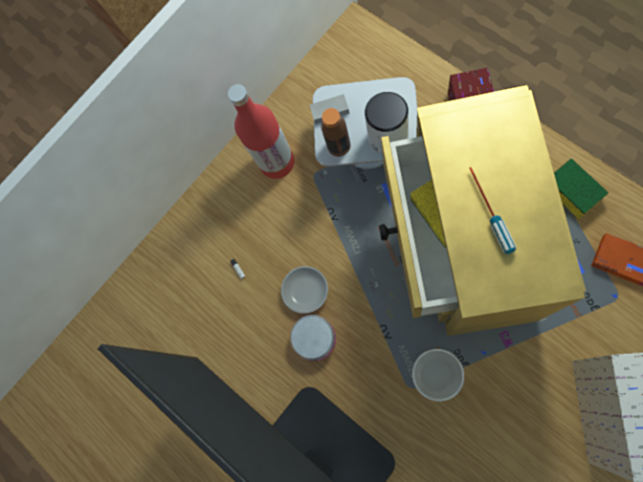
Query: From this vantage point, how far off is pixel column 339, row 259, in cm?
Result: Approximately 115.6 cm
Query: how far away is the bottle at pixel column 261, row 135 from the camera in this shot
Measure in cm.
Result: Approximately 102.6 cm
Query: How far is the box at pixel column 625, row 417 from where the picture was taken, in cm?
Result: Approximately 82.6 cm
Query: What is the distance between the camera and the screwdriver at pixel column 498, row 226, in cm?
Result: Approximately 80.7 cm
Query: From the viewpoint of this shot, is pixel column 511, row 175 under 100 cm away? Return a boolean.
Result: True
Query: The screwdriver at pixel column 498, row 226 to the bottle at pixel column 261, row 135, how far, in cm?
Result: Approximately 44.5 cm
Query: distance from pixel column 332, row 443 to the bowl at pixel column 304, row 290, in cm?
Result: Approximately 28.9 cm
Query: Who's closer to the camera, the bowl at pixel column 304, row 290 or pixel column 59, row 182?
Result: Pixel column 59, row 182
